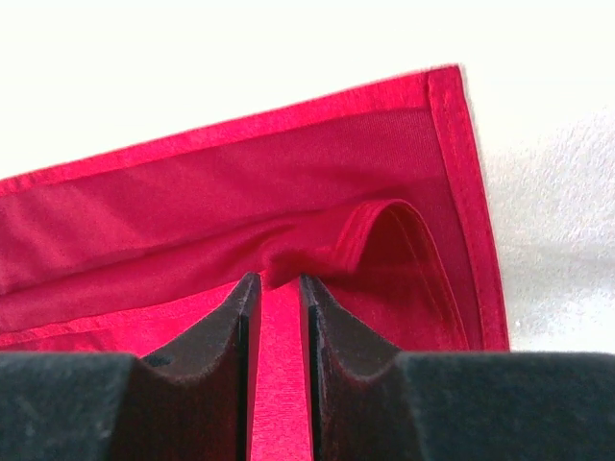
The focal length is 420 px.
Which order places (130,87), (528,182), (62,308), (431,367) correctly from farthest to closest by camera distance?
(62,308), (130,87), (528,182), (431,367)

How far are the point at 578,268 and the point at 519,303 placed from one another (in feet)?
0.07

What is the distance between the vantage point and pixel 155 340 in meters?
0.20

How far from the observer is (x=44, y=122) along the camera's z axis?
7.44 inches

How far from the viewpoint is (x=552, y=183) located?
0.415 ft

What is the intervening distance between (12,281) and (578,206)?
26.5 cm

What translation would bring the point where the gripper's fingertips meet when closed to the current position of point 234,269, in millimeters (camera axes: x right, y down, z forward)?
(-20, -2, 23)

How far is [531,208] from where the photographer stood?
0.426ft

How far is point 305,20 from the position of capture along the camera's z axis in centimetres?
14.0

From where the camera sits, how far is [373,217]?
0.479 ft

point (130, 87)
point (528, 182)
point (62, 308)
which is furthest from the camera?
point (62, 308)

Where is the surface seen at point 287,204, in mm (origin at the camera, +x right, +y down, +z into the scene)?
(-8, -10, 158)

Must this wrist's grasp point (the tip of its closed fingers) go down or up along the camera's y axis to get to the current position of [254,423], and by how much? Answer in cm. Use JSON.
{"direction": "down", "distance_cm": 6.9}

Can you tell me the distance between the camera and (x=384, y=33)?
133mm

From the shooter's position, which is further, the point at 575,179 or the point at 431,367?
the point at 575,179

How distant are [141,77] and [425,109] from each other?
11.2 centimetres

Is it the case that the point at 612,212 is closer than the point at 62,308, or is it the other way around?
the point at 612,212

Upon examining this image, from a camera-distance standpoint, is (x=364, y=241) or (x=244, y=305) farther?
(x=364, y=241)

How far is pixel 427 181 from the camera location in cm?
13.8

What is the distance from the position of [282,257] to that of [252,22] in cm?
8.5

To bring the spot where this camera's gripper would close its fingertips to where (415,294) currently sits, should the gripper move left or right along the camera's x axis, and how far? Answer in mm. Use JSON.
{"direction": "right", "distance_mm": 48}

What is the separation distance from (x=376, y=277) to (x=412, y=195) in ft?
0.11

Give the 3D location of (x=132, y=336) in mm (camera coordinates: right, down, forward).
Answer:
(-88, 53, 203)

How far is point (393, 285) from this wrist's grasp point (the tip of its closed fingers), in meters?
0.04

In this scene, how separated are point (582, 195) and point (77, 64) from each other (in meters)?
0.20

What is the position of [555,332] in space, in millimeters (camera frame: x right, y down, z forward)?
(78, 32, 135)

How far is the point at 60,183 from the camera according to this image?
0.637 feet
